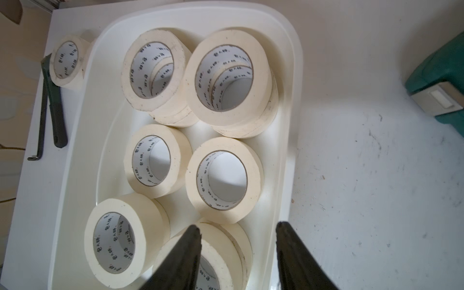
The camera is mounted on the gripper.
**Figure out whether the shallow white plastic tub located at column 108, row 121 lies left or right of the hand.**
left

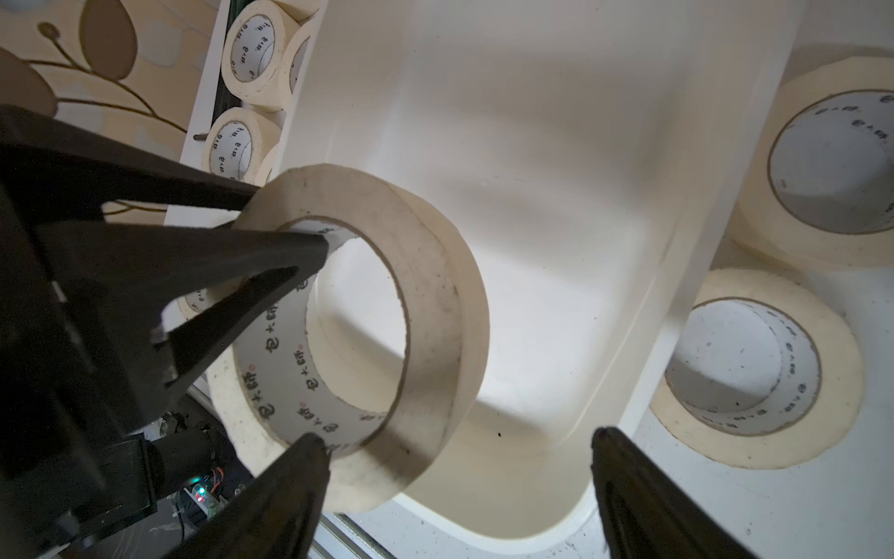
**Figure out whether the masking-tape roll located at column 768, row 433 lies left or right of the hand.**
right

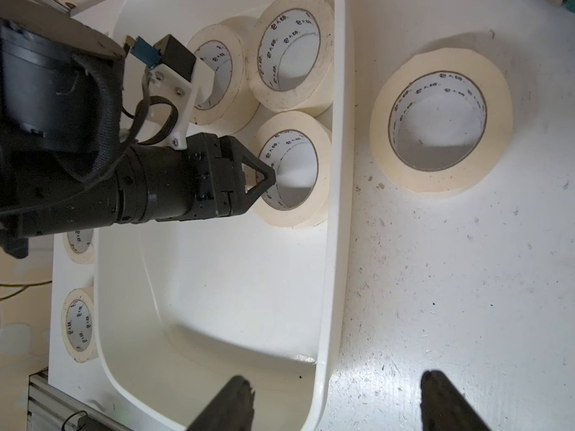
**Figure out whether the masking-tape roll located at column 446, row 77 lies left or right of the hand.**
right

